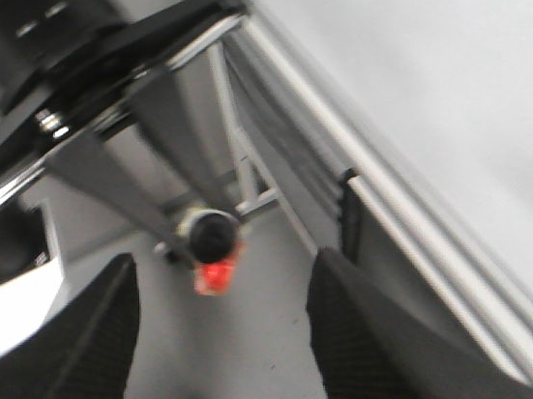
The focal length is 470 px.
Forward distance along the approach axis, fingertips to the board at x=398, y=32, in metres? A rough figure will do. Estimated 0.23 m.
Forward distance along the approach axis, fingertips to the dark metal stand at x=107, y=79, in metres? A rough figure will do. Estimated 0.09 m.
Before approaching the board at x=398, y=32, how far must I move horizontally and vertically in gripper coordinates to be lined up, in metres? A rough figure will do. Move 0.12 m right and 0.04 m up.
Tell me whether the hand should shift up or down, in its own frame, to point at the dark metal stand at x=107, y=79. Move up.
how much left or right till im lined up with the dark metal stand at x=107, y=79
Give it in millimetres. Should be 47 mm left.
